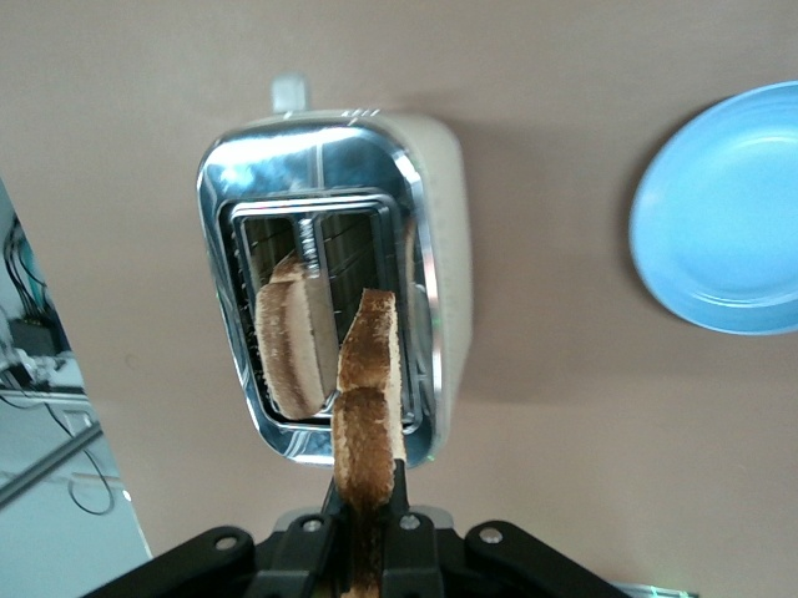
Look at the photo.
What's the real length of the bread at (294, 324), longest dimension (meters)? Use a full sentence.
Answer: The maximum extent of the bread at (294, 324) is roughly 0.103 metres.
Is the bread at (294, 324) nearer the camera than the blue plate, or is it the reverse? Use a full sentence.
Answer: The nearer to the camera, of the bread at (294, 324) and the blue plate, is the bread.
